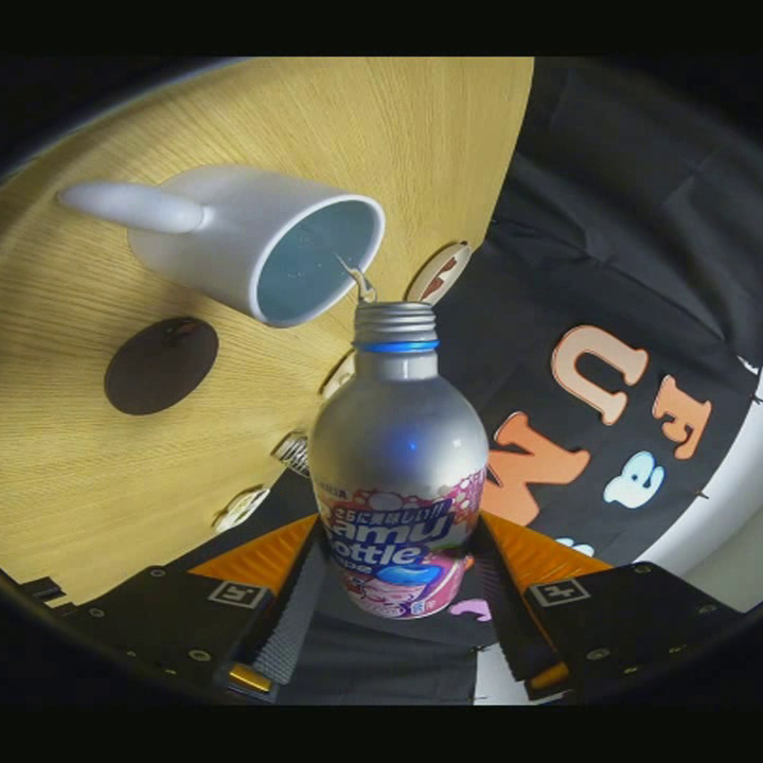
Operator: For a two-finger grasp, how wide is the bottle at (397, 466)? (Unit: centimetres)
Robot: about 6.3 centimetres
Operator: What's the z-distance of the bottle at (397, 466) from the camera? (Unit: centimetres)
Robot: about 10.3 centimetres
